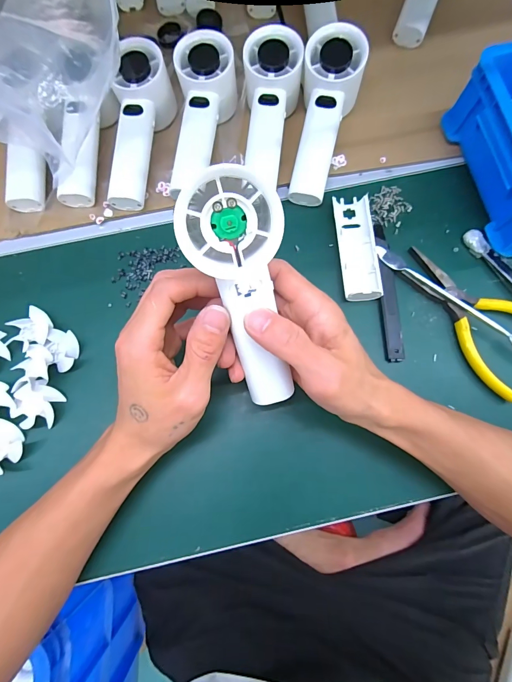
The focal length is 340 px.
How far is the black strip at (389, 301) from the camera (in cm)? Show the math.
Endpoints: (379, 224), (396, 362)
True size ≈ 12.9 cm
Size in pixels = √((396 − 379)² + (362 − 224)²) = 139 px
Depth = focal length × true size ÷ size in pixels = 340 × 12.9 ÷ 139 = 31.6 cm
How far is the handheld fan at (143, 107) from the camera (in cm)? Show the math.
Endpoints: (147, 38), (138, 211)
True size ≈ 16.9 cm
Size in pixels = √((147 − 138)² + (211 − 38)²) = 173 px
Depth = focal length × true size ÷ size in pixels = 340 × 16.9 ÷ 173 = 33.2 cm
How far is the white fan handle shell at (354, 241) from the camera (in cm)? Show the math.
Endpoints: (354, 197), (369, 300)
True size ≈ 9.8 cm
Size in pixels = √((369 − 354)² + (300 − 197)²) = 104 px
Depth = focal length × true size ÷ size in pixels = 340 × 9.8 ÷ 104 = 32.0 cm
